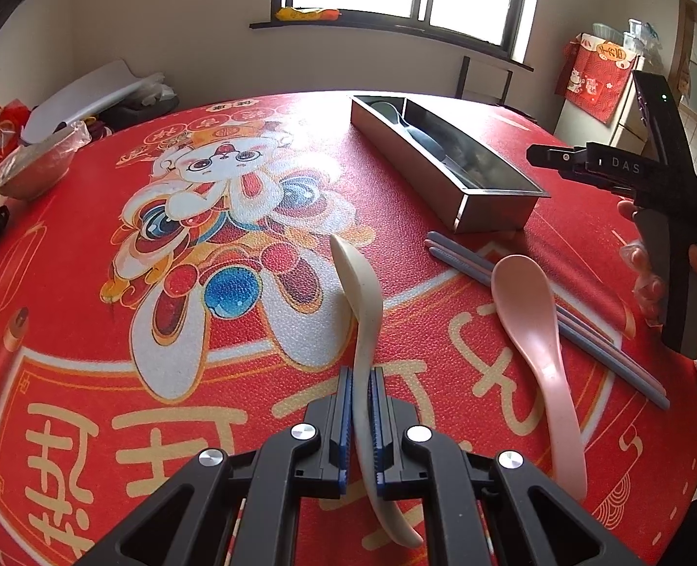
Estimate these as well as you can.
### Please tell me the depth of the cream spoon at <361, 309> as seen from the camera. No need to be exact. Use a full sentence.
The cream spoon at <361, 309> is at a depth of 0.13 m.

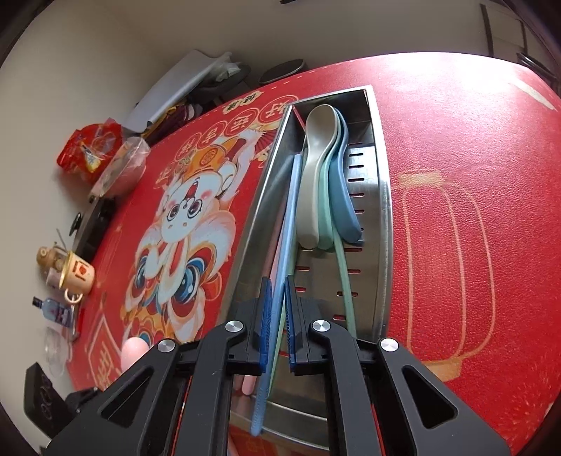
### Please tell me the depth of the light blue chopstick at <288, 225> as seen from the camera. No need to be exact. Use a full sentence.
The light blue chopstick at <288, 225> is at a depth of 0.15 m.

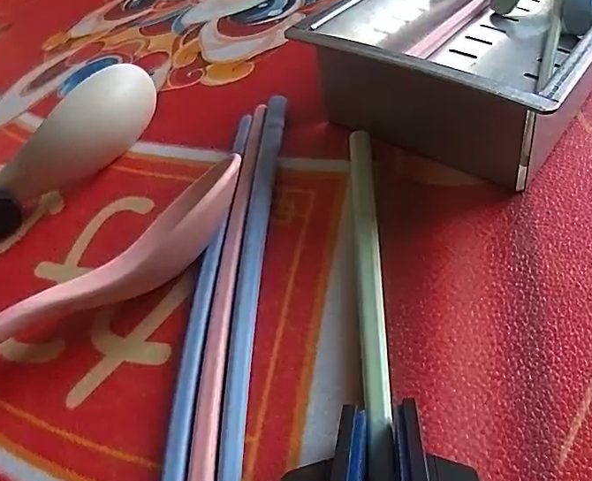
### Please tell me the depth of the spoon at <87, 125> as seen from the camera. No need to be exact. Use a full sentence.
The spoon at <87, 125> is at a depth of 0.20 m.

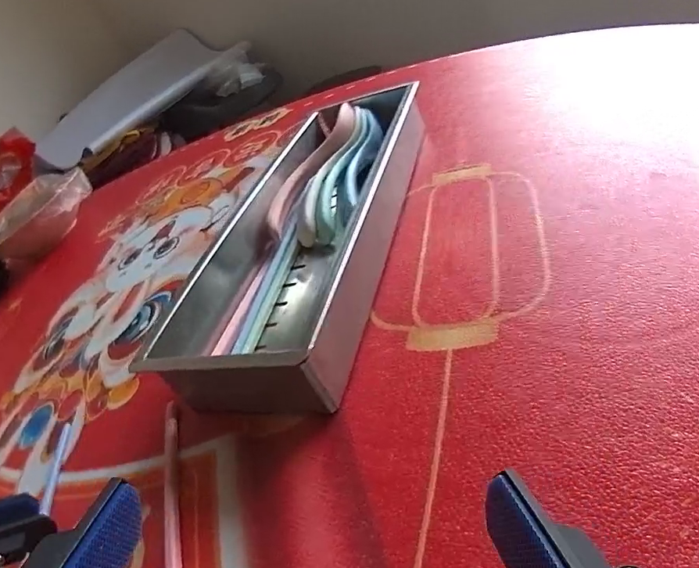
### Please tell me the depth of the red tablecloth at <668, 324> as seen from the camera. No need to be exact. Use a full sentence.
The red tablecloth at <668, 324> is at a depth of 0.16 m.

